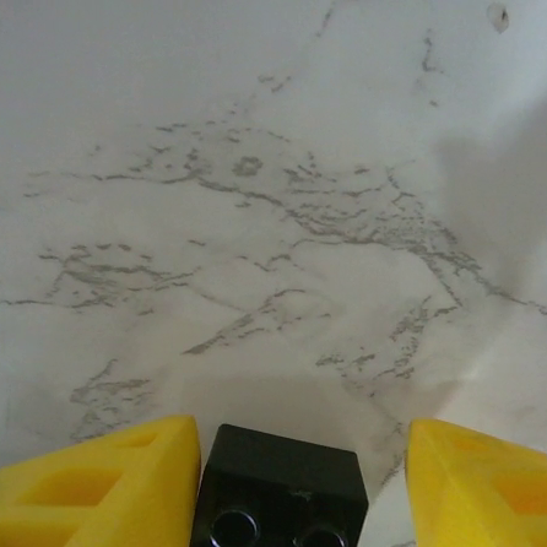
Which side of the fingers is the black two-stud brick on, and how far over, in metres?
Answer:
0.005 m to the left
